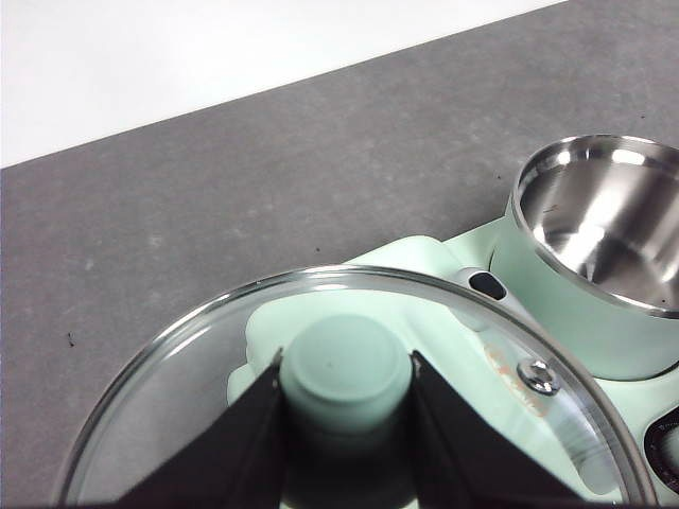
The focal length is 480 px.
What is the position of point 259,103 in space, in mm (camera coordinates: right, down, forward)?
(-116, -201, 639)

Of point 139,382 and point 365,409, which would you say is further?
point 139,382

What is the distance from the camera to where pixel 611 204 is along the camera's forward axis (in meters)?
0.380

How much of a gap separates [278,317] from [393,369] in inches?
3.26

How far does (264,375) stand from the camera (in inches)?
4.24

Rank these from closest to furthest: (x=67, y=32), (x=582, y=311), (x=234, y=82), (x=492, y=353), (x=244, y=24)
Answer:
1. (x=492, y=353)
2. (x=582, y=311)
3. (x=67, y=32)
4. (x=244, y=24)
5. (x=234, y=82)

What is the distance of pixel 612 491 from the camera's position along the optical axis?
0.136 meters

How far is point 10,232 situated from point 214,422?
0.525m

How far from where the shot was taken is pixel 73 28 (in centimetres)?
49.6

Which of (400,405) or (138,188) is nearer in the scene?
(400,405)

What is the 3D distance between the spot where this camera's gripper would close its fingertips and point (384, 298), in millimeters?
58

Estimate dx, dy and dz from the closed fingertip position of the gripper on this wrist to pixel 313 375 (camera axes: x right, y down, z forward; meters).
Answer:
(-0.007, -0.001, -0.030)

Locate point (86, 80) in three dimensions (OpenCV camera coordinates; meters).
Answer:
(-0.290, -0.195, 0.538)

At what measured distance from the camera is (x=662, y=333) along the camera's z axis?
0.931 feet

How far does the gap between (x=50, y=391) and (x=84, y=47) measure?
35.6 cm

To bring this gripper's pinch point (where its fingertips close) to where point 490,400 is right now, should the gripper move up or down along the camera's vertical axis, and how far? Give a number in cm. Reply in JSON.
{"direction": "down", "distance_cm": 2.4}

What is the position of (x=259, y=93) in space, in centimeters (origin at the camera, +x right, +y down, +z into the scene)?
(-11.9, -21.8, 65.3)

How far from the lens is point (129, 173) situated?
55.4cm

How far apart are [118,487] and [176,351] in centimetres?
4.3

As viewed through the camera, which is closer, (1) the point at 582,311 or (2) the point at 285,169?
(1) the point at 582,311

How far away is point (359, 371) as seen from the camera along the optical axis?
104 mm

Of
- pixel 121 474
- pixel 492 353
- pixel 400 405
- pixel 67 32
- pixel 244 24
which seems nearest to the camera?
pixel 400 405

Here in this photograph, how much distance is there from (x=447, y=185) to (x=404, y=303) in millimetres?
370

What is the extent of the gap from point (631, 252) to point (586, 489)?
31.2 cm

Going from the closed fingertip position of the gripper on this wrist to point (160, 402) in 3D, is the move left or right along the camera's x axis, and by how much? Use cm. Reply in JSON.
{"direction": "left", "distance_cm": 6.1}

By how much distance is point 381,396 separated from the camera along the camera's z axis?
3.97 inches

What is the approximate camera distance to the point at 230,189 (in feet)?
1.762
